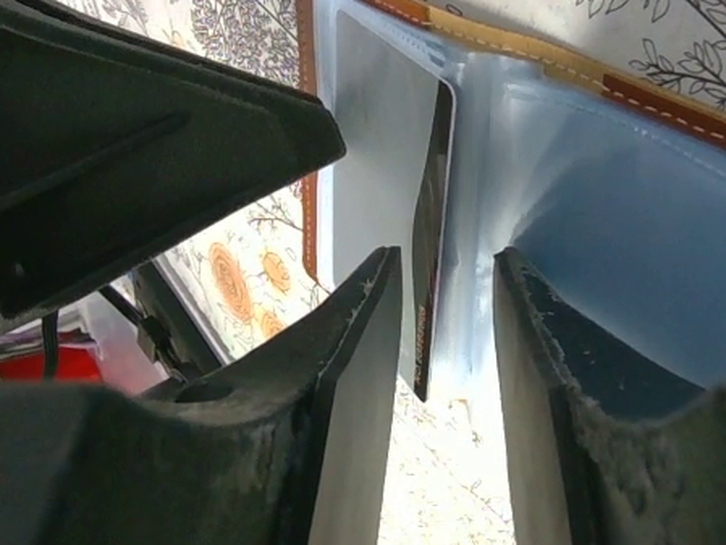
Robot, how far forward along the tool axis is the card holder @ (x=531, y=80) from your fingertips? 1.7 cm
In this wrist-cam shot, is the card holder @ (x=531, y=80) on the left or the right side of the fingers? right
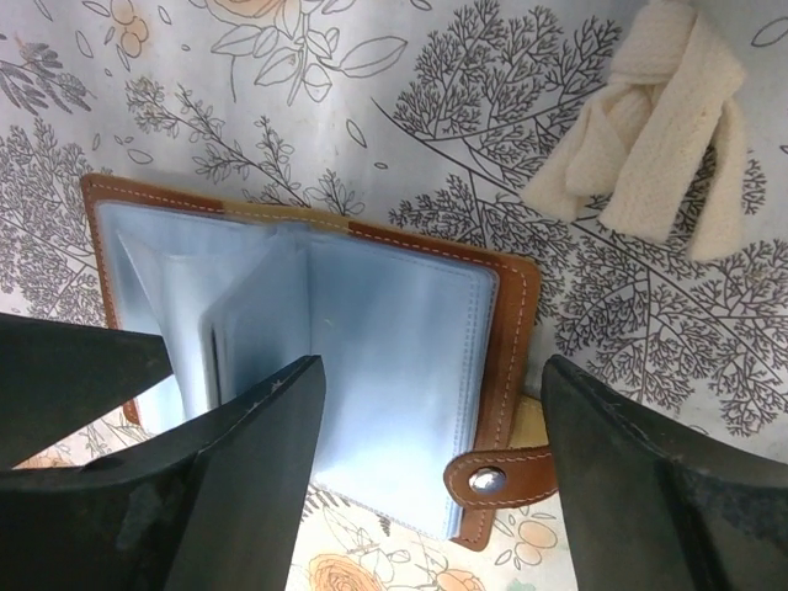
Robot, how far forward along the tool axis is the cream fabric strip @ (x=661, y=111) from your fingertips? 1.5 cm
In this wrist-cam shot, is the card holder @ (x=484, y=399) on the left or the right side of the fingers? right
